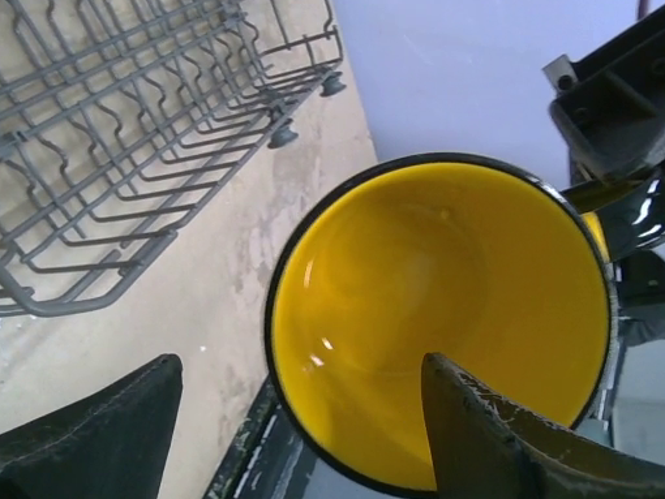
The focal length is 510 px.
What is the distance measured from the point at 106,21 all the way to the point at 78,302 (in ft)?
0.815

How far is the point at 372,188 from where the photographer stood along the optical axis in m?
0.136

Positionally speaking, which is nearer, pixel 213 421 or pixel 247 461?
pixel 213 421

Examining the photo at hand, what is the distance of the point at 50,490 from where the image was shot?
0.075 metres

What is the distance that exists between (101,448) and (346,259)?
0.091 m

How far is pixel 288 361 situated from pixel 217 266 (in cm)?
35.3

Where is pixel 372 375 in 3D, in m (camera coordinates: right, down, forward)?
(0.013, 0.042, 0.165)

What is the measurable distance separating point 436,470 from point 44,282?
0.958 feet

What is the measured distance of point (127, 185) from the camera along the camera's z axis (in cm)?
38.7

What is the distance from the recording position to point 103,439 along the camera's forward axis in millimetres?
93

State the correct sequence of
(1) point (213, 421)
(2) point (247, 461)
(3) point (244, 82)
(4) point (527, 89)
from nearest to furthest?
(1) point (213, 421)
(2) point (247, 461)
(3) point (244, 82)
(4) point (527, 89)

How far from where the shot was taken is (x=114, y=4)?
39.0 cm

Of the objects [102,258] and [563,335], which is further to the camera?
[102,258]

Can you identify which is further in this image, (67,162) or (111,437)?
(67,162)

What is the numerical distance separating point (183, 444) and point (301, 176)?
35.0 centimetres

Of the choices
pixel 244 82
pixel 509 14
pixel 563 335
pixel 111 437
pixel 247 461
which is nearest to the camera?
pixel 111 437

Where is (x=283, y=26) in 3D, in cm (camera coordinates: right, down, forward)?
(-5.7, -25.7, 59.8)

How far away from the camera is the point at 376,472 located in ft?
0.443

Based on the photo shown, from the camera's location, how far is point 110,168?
1.211 feet

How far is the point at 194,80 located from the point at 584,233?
0.410m

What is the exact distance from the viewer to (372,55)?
82.1cm

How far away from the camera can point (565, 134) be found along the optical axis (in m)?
0.191

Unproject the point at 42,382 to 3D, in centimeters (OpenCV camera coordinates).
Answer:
(-18.5, 8.5, 31.5)
